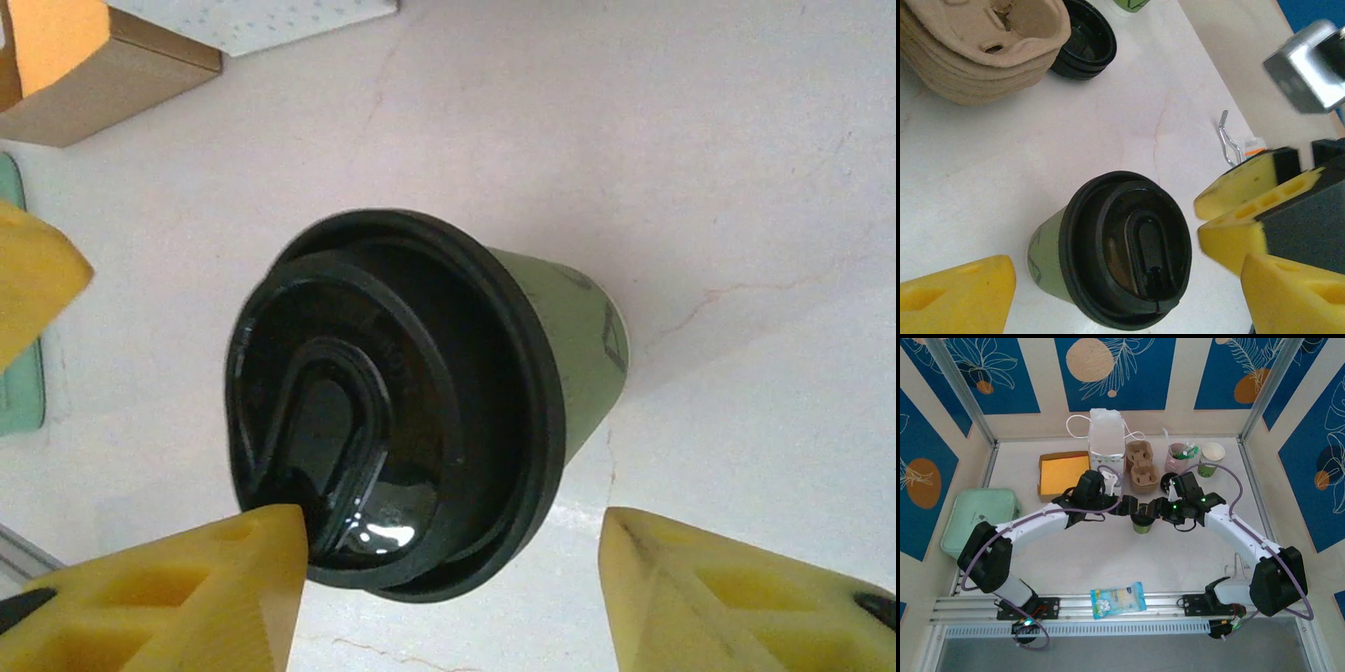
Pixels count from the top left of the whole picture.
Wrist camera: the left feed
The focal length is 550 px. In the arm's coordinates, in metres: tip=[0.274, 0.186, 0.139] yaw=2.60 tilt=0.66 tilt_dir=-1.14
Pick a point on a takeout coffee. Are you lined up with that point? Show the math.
Takeout coffee: pixel (420, 407)
Going straight down, the gripper lands at: (480, 513)
Offset right in the image ≈ -0.011 m
Offset up in the image ≈ 0.019 m
Image right, in the arm's axes = (cos(yaw), sin(yaw)) = (cos(2.60), sin(2.60)) = (-0.857, 0.516)
Image up, in the arm's axes = (-sin(yaw), cos(yaw)) = (-0.516, -0.857)
Move = offset right * image right + offset up * image up = -0.011 * (-0.857, 0.516) + 0.019 * (-0.516, -0.857) = (0.000, -0.022) m
Target = tip + move = (0.274, 0.186) + (0.000, -0.022) = (0.274, 0.164) m
Distance to move = sqrt(0.000^2 + (-0.022)^2) = 0.022 m
Lined up (within 0.02 m)? 0.022 >= 0.02, so no
